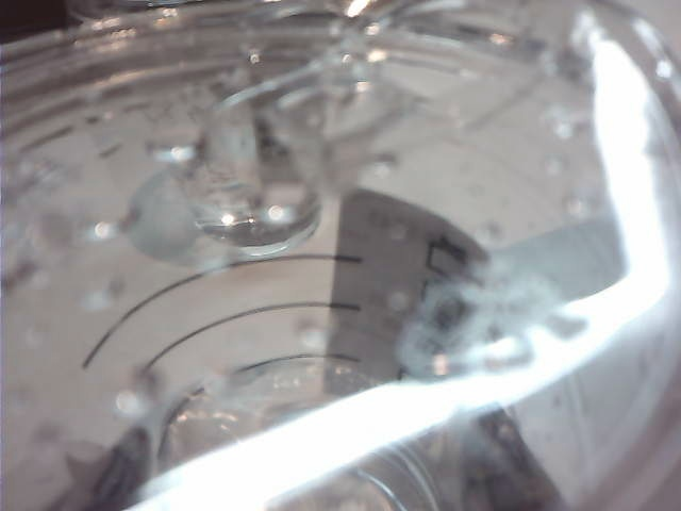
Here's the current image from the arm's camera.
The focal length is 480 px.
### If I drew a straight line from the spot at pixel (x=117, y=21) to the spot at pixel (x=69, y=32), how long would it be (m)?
0.045

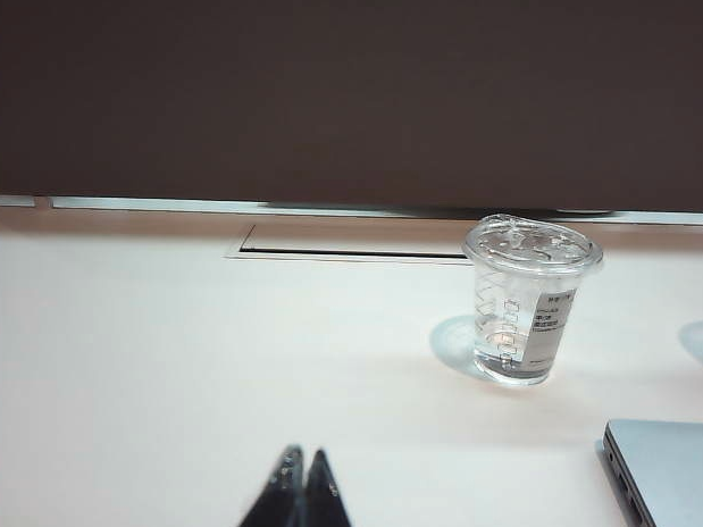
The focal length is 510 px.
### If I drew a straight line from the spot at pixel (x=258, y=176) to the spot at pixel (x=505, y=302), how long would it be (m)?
0.444

